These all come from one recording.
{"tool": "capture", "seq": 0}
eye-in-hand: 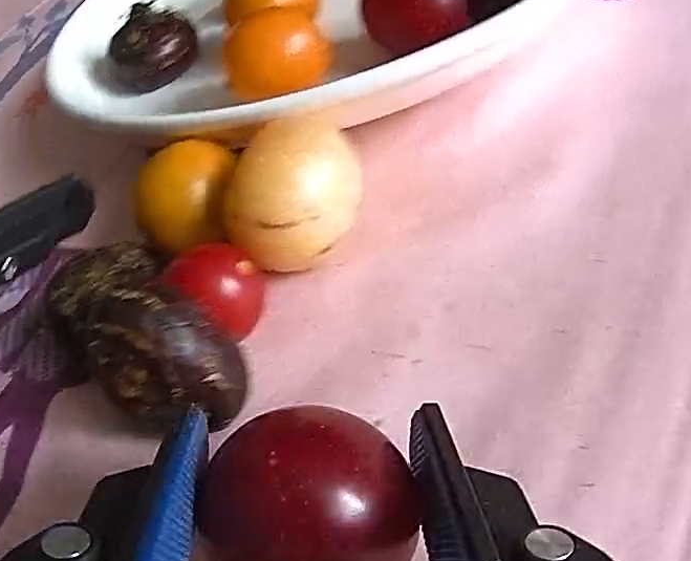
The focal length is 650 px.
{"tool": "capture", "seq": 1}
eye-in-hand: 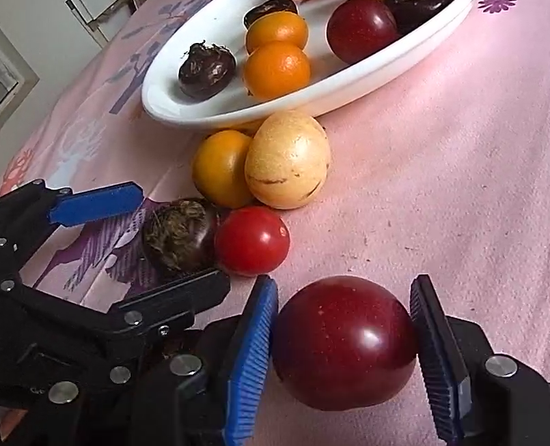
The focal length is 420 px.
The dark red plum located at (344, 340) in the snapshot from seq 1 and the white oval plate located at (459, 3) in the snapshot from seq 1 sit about 163 mm from each other.
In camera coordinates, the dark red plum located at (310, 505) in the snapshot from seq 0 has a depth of 96 mm.
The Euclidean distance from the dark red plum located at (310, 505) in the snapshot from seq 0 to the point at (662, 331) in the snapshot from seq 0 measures 94 mm.
